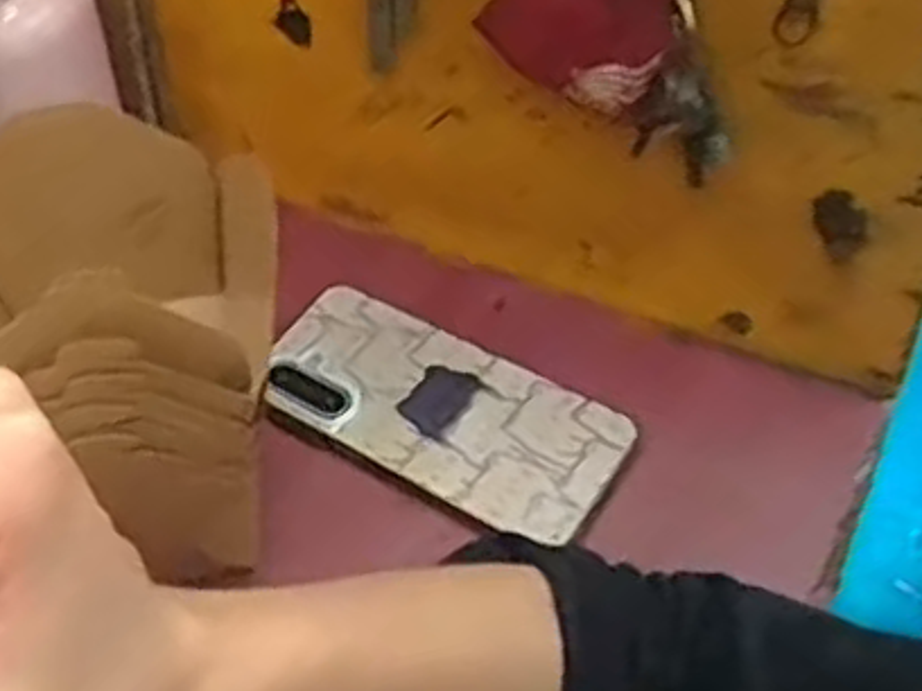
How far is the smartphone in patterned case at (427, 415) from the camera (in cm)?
55.2
